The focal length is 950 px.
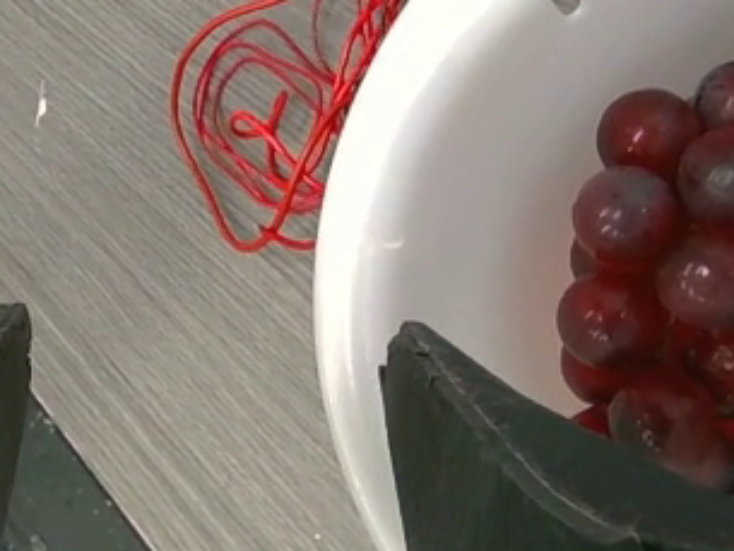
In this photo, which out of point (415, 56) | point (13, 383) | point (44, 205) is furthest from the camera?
point (44, 205)

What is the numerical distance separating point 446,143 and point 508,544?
0.340ft

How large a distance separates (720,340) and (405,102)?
81 mm

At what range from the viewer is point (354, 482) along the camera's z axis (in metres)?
0.177

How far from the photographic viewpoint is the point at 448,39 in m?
0.175

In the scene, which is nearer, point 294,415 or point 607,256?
point 607,256

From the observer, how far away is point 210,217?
0.377m

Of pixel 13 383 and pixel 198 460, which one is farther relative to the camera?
pixel 198 460

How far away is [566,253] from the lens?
0.223 m

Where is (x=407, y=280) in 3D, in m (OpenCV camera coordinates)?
(0.007, 0.001, 0.184)

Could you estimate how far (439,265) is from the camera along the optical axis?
0.630ft

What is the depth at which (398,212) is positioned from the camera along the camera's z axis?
18.0 cm

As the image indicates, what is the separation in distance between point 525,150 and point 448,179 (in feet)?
0.074

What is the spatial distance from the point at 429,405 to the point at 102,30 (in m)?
0.350

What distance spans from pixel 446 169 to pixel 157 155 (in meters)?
0.236

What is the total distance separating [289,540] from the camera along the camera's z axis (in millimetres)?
344

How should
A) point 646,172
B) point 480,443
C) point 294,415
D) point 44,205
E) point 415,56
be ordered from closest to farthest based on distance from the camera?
point 480,443
point 415,56
point 646,172
point 294,415
point 44,205

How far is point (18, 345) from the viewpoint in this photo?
13.5cm

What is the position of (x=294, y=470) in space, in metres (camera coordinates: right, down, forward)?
(-0.027, 0.071, 0.347)

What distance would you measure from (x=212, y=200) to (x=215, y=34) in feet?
0.237

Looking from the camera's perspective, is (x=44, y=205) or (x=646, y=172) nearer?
(x=646, y=172)

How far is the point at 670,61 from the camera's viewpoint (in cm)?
20.6

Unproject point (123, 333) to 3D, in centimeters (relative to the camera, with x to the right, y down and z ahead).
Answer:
(-10.3, 2.4, 39.0)
